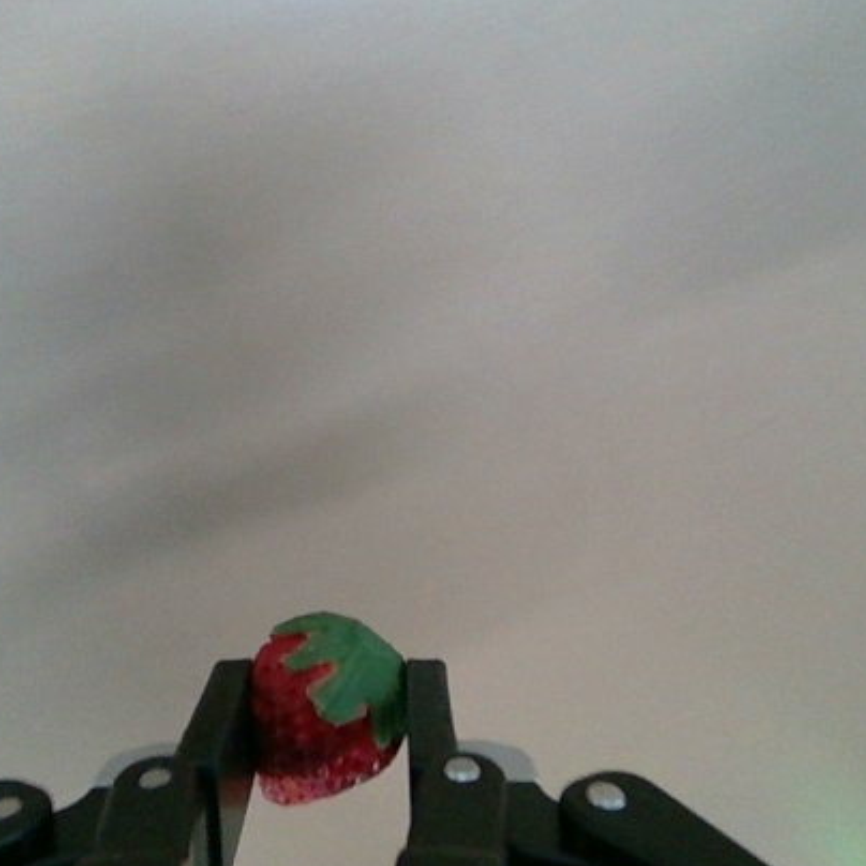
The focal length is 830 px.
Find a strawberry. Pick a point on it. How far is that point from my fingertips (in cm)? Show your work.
Where the fingertips would meet: at (330, 699), depth: about 16.4 cm
Strawberry: at (324, 674), depth: about 14.3 cm
Ahead = object depth - fingertip depth = 14.3 - 16.4 = -2.1 cm
Right of the fingertips: about 0.0 cm
Down from the fingertips: about -1.2 cm
Distance = sqrt(ahead^2 + right^2 + down^2) = sqrt((-2.1)^2 + 0.0^2 + (-1.2)^2) = 2.4 cm
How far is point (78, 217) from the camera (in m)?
0.270
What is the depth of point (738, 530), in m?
0.347
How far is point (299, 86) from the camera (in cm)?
25.7
